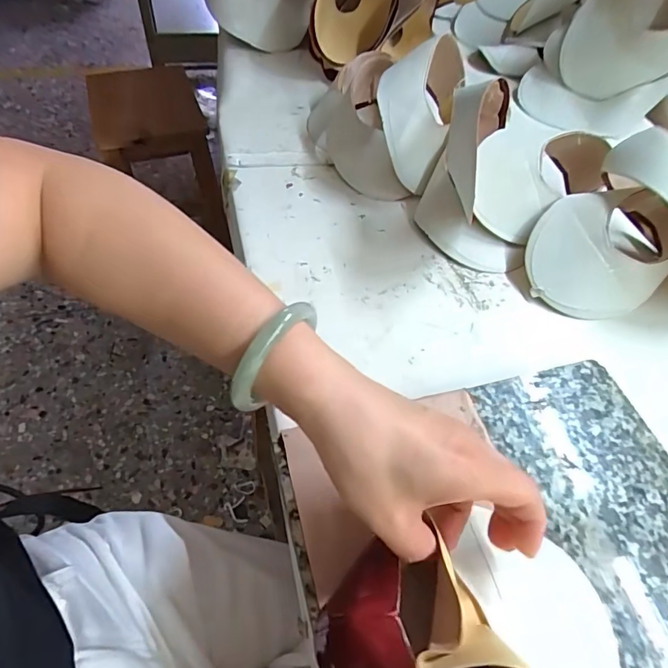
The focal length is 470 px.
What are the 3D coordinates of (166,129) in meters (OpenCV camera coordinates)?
(-0.383, -0.467, 1.065)

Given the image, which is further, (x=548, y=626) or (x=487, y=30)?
(x=487, y=30)

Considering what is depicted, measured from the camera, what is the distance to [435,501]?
224 mm

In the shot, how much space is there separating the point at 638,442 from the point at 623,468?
0.089ft

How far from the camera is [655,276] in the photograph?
45.2 cm

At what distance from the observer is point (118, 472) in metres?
1.041

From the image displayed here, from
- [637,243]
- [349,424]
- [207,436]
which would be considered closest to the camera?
[349,424]

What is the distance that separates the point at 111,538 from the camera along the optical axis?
15.86 inches

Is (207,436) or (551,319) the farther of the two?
(207,436)

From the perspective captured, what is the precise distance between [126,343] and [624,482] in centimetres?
118.5

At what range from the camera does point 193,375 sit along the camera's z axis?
3.900 feet

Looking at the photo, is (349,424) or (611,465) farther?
(611,465)

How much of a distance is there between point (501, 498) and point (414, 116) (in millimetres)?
420

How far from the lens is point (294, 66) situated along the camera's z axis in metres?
0.738

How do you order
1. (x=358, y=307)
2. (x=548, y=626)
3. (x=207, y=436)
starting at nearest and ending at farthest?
(x=548, y=626), (x=358, y=307), (x=207, y=436)

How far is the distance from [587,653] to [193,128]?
1.111m

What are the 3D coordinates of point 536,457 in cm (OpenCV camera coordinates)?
(14.6, 8.9, 33.6)

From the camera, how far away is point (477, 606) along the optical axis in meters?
0.262

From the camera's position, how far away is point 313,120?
615 millimetres

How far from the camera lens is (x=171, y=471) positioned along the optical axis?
41.27 inches

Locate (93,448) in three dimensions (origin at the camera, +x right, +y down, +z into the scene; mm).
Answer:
(-554, 265, 1073)

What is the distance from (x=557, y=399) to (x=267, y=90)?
0.575 m

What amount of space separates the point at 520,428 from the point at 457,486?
0.152 m
